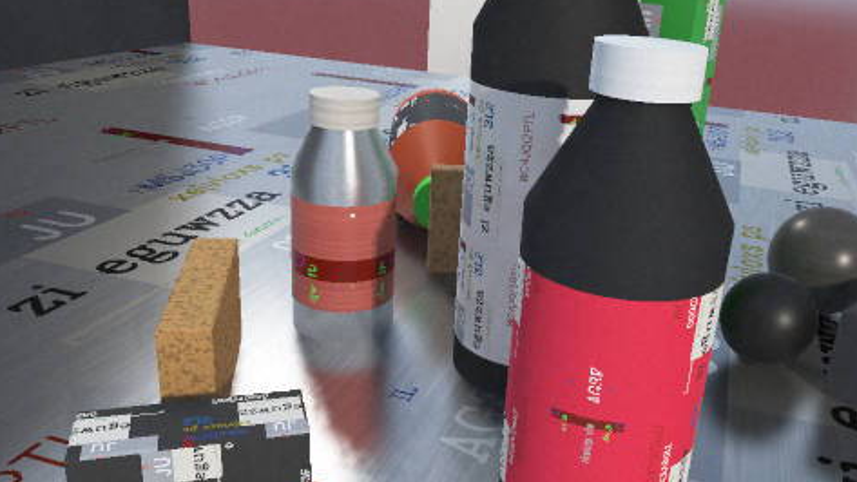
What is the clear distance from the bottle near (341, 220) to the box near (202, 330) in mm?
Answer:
24
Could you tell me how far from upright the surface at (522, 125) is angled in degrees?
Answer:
0
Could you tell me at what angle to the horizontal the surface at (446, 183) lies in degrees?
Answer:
90
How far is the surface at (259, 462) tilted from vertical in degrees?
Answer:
0
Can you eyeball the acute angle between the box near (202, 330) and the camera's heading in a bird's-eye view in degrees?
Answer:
7
